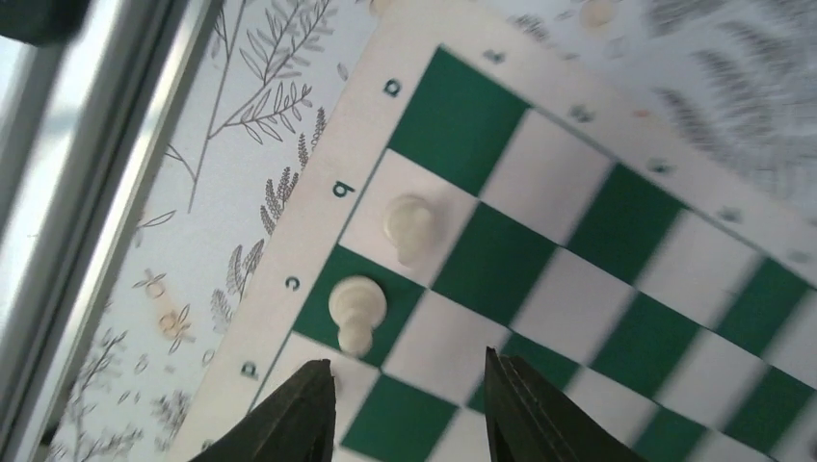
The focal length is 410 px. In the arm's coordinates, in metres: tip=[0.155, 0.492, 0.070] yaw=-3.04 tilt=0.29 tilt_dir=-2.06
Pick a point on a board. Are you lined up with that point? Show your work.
Board: pixel (578, 290)
Going straight down, the gripper lands at: (394, 297)
Gap right in the image ≈ 0.070 m
Gap up in the image ≈ -0.001 m
Image right, in the arm's axes = (cos(yaw), sin(yaw)) = (cos(-3.04), sin(-3.04)) = (-0.995, -0.101)
Image up, in the arm's axes = (-sin(yaw), cos(yaw)) = (0.101, -0.995)
Move = gap right * image right + gap up * image up = 0.070 * (-0.995, -0.101) + (-0.001) * (0.101, -0.995) = (-0.070, -0.006) m
New position = tip + move = (0.155, 0.492) + (-0.070, -0.006) = (0.085, 0.486) m
Distance to move = sqrt((-0.070)^2 + (-0.006)^2) = 0.070 m
Lined up (within 0.02 m)? 0.070 >= 0.02, so no
